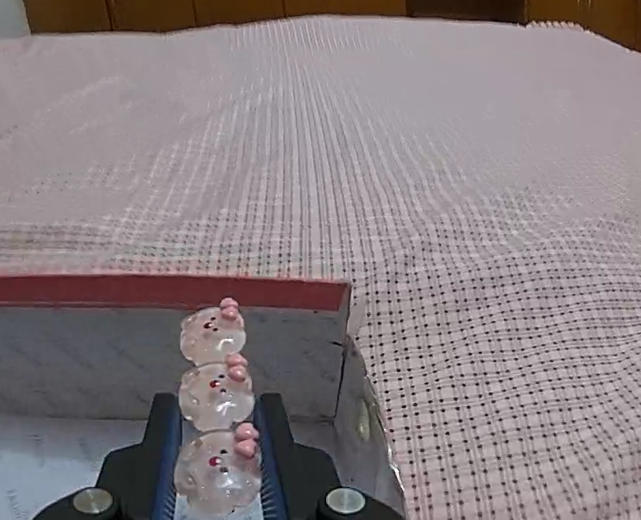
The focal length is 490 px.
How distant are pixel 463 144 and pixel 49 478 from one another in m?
0.424

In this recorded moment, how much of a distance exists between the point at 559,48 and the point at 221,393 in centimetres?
107.4

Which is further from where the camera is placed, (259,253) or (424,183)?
(424,183)

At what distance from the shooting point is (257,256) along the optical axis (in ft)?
1.003

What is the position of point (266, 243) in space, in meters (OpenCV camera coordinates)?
(-0.035, -0.011, 0.319)

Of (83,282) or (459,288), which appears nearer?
(83,282)

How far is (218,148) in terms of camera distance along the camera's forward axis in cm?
45.4

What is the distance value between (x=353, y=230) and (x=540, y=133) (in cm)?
29.0

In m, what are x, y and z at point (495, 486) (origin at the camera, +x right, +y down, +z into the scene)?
(0.076, 0.089, 0.177)

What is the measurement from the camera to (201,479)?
0.091m

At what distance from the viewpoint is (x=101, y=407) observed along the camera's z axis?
0.688 ft

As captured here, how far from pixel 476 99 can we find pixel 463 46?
329mm

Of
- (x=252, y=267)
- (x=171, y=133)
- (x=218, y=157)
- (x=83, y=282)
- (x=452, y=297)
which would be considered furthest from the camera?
(x=171, y=133)

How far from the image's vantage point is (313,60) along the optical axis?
0.741 meters

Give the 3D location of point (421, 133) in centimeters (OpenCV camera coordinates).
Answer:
(10.3, -12.3, 47.0)

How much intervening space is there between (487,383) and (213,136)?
14.48 inches

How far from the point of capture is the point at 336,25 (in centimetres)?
94.4

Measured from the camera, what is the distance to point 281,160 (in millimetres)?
424

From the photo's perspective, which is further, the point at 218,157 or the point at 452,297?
the point at 218,157

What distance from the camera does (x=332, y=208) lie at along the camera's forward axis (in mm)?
350

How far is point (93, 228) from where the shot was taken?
33.6cm

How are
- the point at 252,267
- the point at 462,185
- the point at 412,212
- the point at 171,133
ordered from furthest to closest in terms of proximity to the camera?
the point at 171,133
the point at 462,185
the point at 412,212
the point at 252,267

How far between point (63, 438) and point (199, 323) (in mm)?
124
